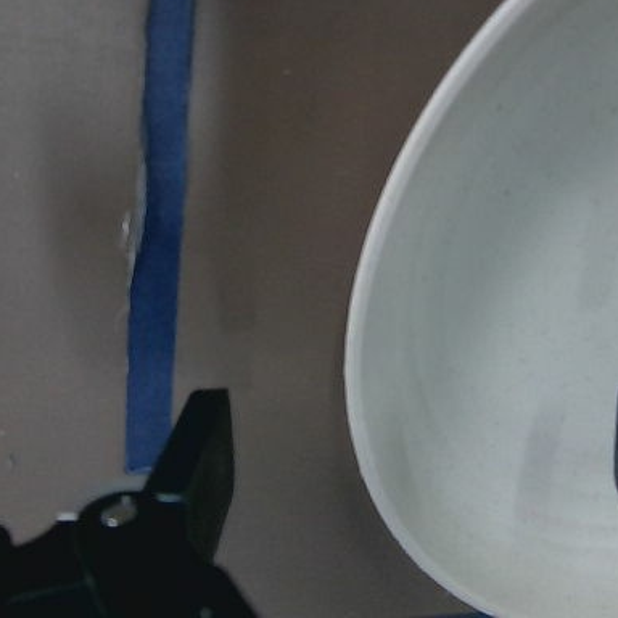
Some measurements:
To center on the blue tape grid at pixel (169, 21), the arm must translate left.
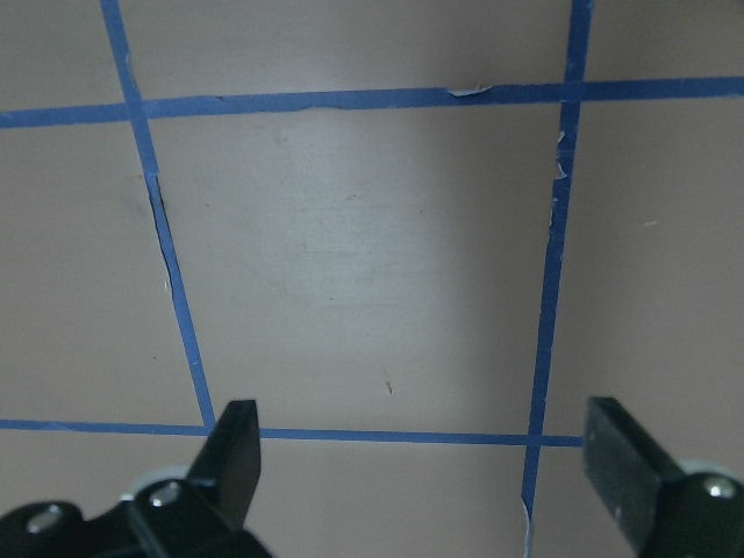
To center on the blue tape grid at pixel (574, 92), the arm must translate right.
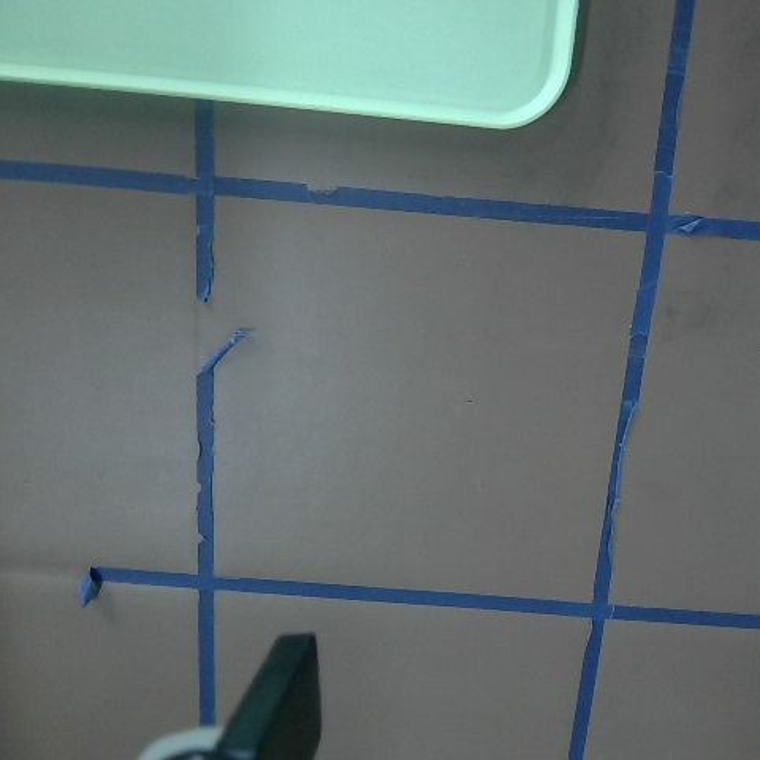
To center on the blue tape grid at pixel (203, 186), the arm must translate left.
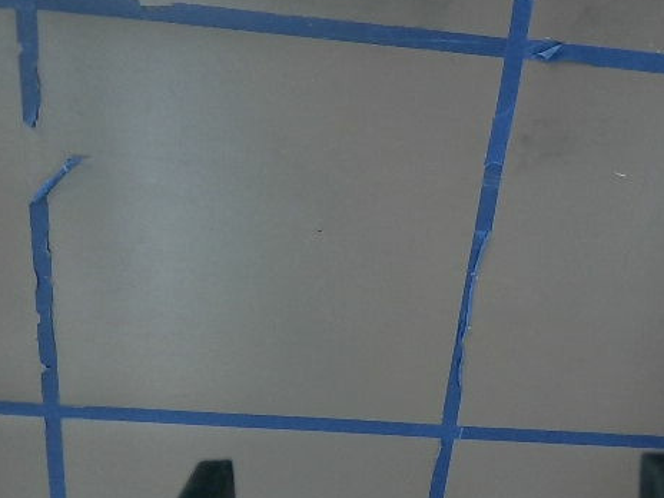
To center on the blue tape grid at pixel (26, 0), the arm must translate left.
